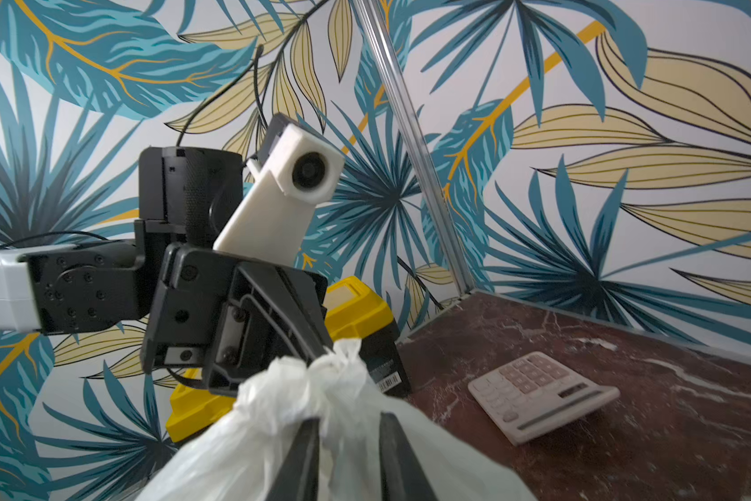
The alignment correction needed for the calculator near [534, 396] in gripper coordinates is 22.8 cm right and 22.0 cm down.
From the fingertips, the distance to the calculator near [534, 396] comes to 37.5 cm.
